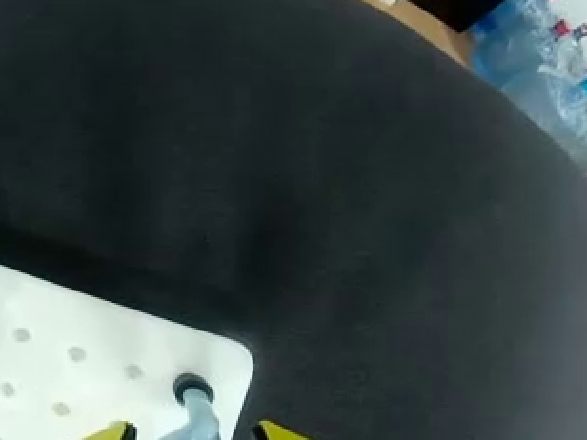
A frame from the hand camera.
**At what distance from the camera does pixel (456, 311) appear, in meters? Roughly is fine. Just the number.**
0.18

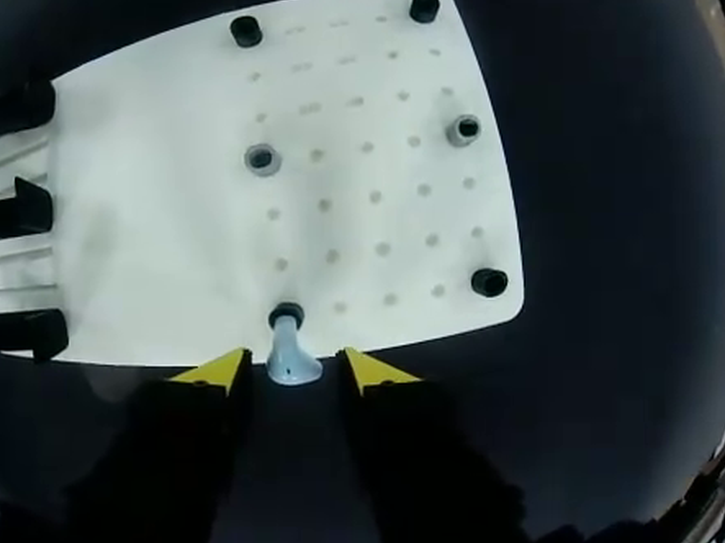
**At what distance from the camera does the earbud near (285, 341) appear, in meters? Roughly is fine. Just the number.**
0.11

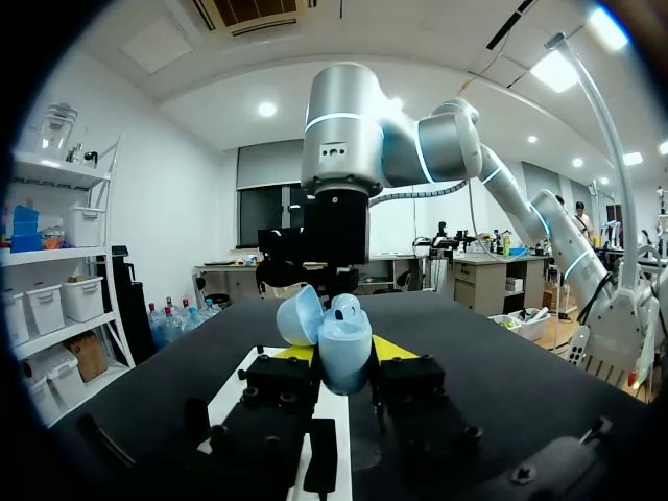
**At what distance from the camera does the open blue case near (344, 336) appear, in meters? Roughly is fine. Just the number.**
0.09

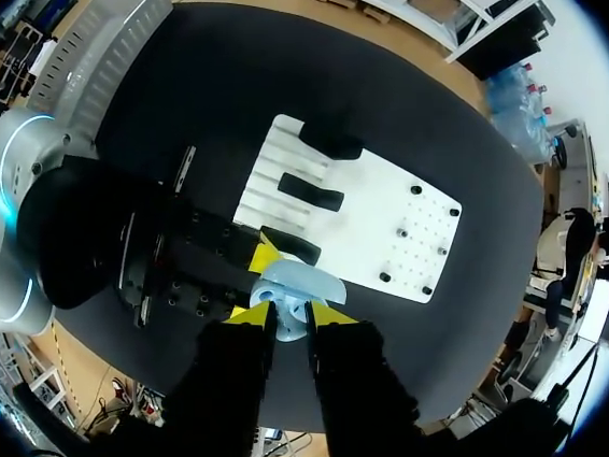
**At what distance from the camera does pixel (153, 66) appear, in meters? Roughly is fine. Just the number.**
0.21

